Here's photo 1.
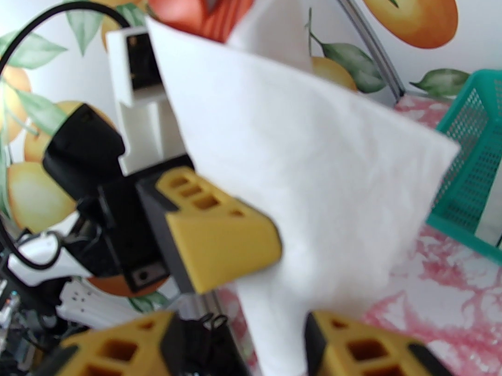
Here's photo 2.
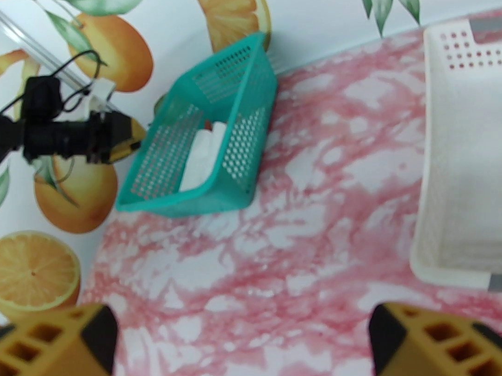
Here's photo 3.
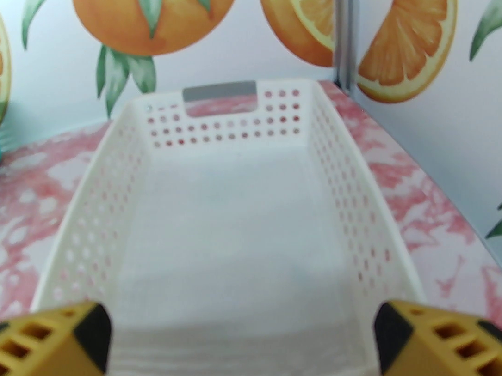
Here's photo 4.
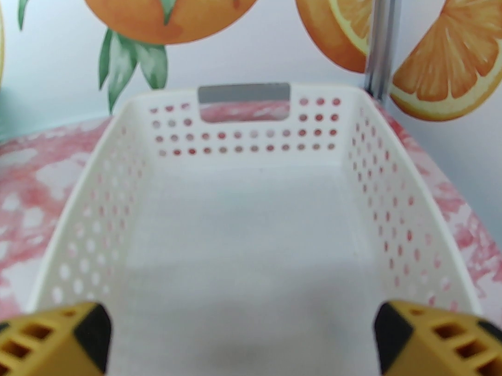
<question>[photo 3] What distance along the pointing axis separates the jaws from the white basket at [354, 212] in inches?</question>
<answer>4.8 inches</answer>
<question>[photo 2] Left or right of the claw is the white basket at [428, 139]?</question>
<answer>right</answer>
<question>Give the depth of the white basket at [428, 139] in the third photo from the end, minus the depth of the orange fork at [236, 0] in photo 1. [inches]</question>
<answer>5.3 inches</answer>
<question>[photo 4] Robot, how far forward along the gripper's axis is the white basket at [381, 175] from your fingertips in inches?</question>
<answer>5.2 inches</answer>
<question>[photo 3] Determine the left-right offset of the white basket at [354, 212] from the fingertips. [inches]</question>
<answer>right: 3.1 inches</answer>
